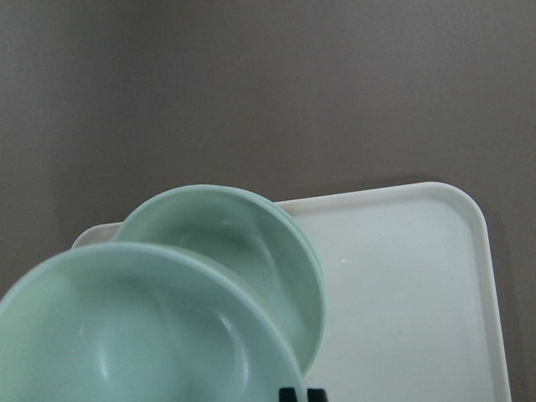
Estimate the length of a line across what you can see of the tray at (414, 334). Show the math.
Physical size ~ 11.2 cm
Edges: (327, 310), (494, 287)
Size in the image = sqrt((494 - 327)**2 + (310 - 287)**2) = 169 px
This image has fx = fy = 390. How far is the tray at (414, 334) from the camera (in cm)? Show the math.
Distance = focal length * physical size / size in the image = 390 * 11.2 / 169 = 25.8 cm
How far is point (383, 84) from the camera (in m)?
0.276
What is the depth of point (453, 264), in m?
0.263
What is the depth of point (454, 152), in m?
0.266
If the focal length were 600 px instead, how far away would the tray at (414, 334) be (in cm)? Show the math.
Distance = focal length * physical size / size in the image = 600 * 11.2 / 169 = 39.8 cm
